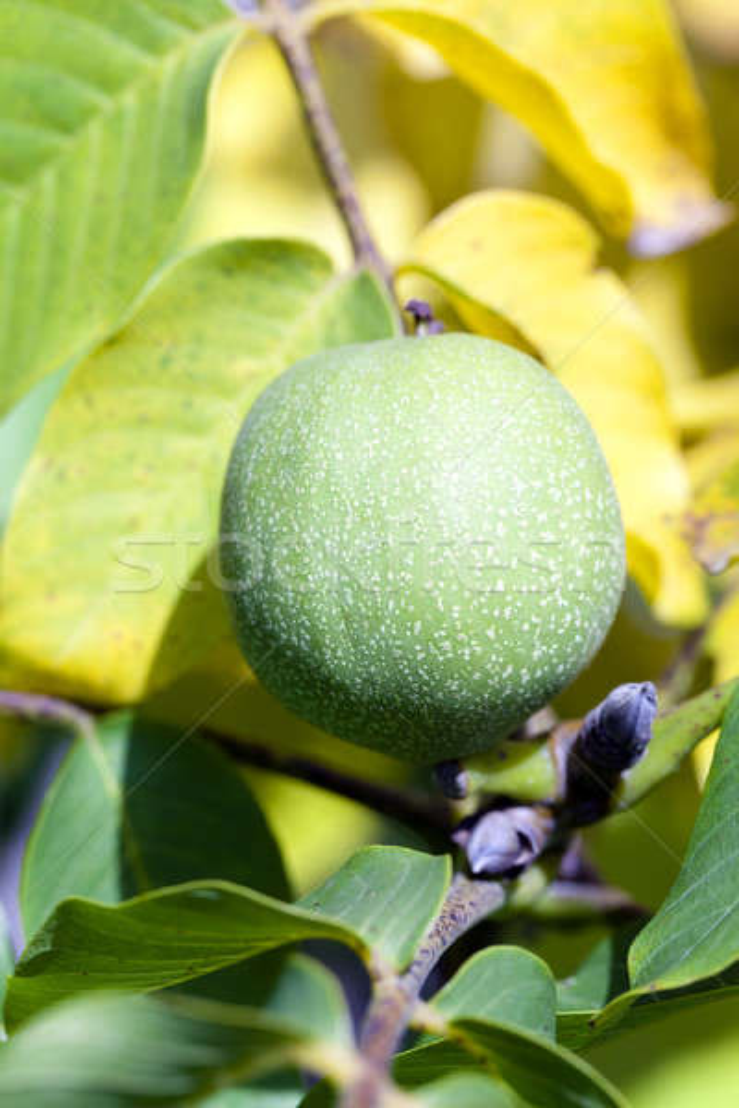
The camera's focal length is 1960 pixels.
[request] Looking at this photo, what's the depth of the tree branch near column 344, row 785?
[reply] around 23.8cm
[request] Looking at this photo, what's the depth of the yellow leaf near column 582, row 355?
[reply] around 25.0cm
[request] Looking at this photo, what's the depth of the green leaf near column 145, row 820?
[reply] around 24.1cm
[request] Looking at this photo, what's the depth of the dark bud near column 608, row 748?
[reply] around 21.0cm
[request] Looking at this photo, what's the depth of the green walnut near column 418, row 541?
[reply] around 19.8cm
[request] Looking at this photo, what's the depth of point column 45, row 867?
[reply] around 23.3cm
